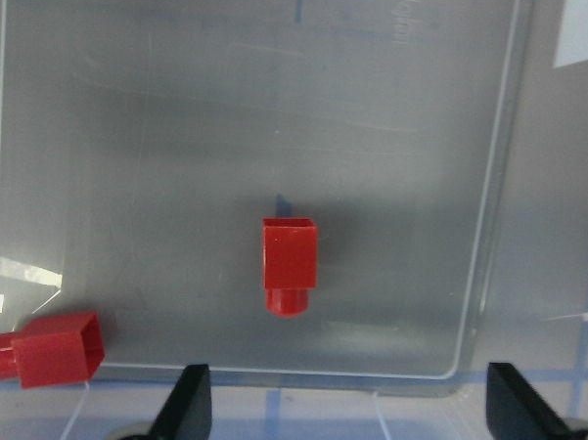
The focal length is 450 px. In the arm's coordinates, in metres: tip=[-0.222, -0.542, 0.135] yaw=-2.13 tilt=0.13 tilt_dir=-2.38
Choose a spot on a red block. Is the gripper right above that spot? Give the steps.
Red block: pixel (291, 279)
Spot straight below the gripper: (313, 281)
Gap right in the picture ≈ -0.013 m
Gap up in the picture ≈ 0.002 m
Picture right, in the arm's axes = (cos(yaw), sin(yaw)) = (cos(-2.13), sin(-2.13)) = (-0.531, -0.848)
Picture up, in the arm's axes = (-sin(yaw), cos(yaw)) = (0.848, -0.531)
Move = gap right × picture right + gap up × picture up = -0.013 × (-0.531, -0.848) + 0.002 × (0.848, -0.531) = (0.009, 0.010) m
New position = tip + move = (-0.222, -0.542) + (0.009, 0.010) = (-0.213, -0.532) m
Distance to move = √(0.009² + 0.010²) = 0.013 m
Lined up (within 0.02 m)? 0.013 < 0.02, so yes
